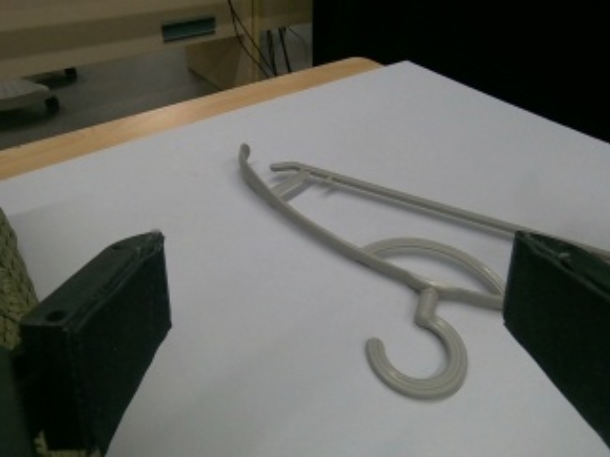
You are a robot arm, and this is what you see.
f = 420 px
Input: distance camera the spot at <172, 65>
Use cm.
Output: approximately 209.2 cm
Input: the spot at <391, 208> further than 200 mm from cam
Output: yep
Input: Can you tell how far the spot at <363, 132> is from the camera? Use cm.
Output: approximately 49.3 cm
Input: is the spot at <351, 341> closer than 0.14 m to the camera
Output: nope
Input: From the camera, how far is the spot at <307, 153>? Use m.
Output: approximately 0.452 m
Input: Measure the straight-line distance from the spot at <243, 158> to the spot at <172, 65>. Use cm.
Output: approximately 194.0 cm
